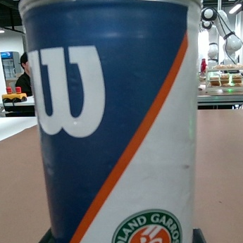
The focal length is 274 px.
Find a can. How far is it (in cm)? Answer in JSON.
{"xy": [117, 143], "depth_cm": 9.7}
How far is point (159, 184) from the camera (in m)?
0.104
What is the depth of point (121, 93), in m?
0.092
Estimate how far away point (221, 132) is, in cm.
74.7
